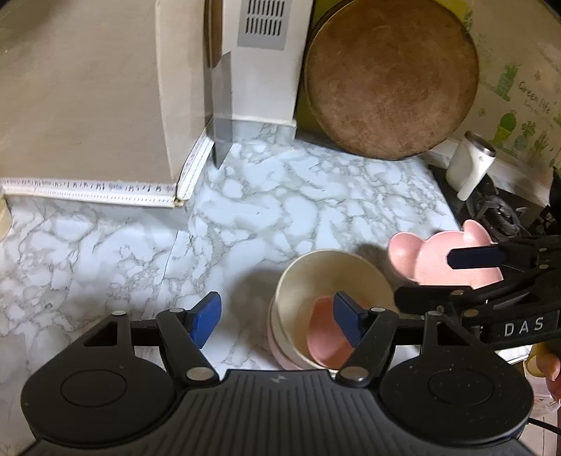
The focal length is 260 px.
Input: So how far away from us is the pink bear-shaped plate located at (435, 256) in this picture?
Output: Approximately 33.5cm.
Input: What's the length of the vector from the round wooden board located at (389, 77) to the marble counter located at (281, 196)?
Output: I get 30.6cm.
Input: The point at (186, 361) is it farther from camera than the white jug located at (470, 165)?
Output: No.
Input: If I'm looking through this camera, how far away is the small pink dish located at (324, 339)?
Output: Around 22.7cm.
Input: From the camera's point of view, is the stove burner located at (498, 218) more than 20cm away?
Output: Yes.
Input: Could you estimate how far the cream bowl located at (330, 277) is from the camera?
Output: Maybe 24.8cm.
Input: Camera distance of the round wooden board located at (389, 77)?
Output: It's 39.0cm away.
Input: For this image, determine the depth of the marble counter located at (281, 196).
Output: Estimated at 42.7cm.
